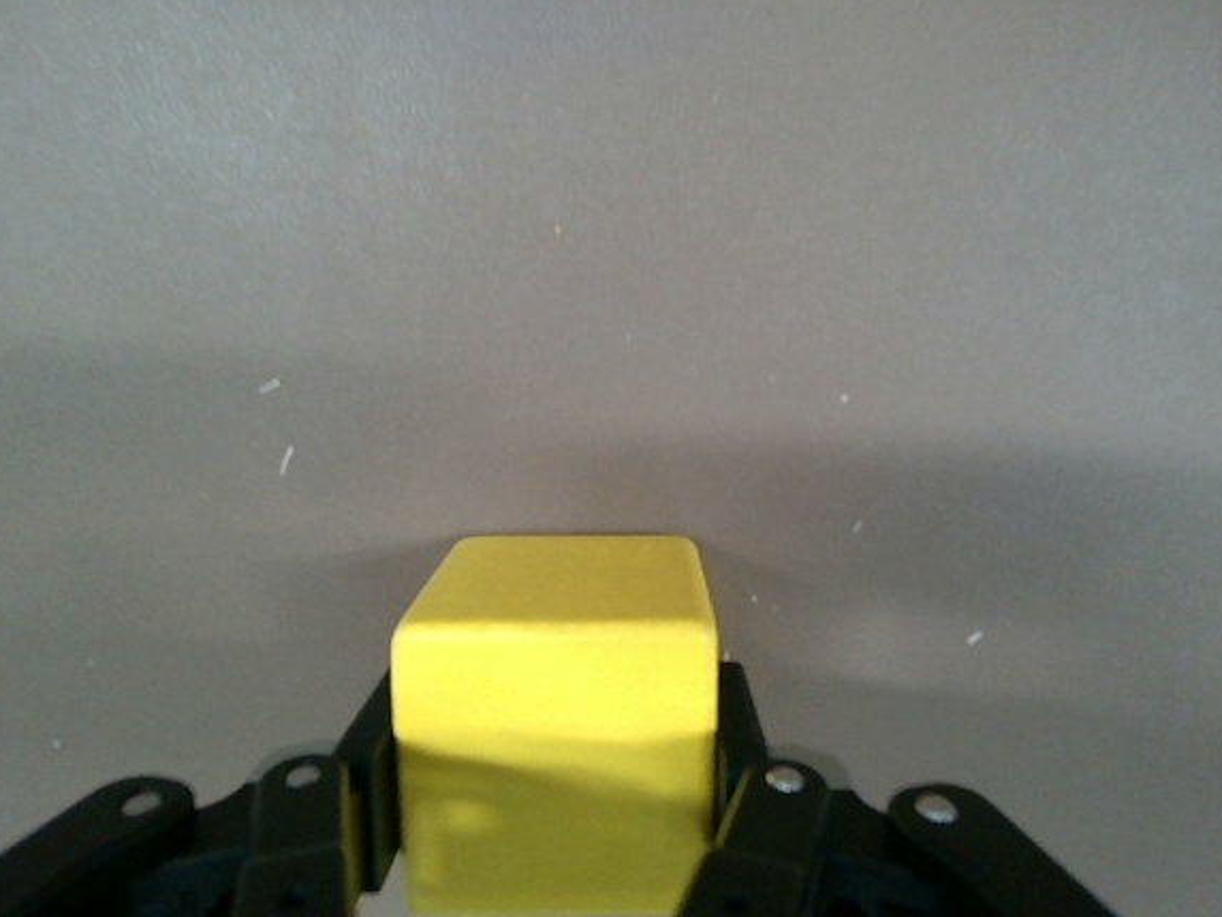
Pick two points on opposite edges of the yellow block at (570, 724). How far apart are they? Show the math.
Physical span ≈ 4.9 cm
Edge pixels: (396, 724), (714, 724)
Apparent span = 714 - 396 = 318 px
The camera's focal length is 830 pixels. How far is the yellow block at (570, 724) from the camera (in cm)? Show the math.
Depth = focal length × physical span / apparent span = 830 × 4.9 / 318 = 12.8 cm
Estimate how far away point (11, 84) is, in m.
0.165
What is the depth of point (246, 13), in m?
0.162
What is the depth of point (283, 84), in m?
0.164
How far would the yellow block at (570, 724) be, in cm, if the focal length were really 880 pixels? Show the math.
Depth = focal length × physical span / apparent span = 880 × 4.9 / 318 = 13.6 cm
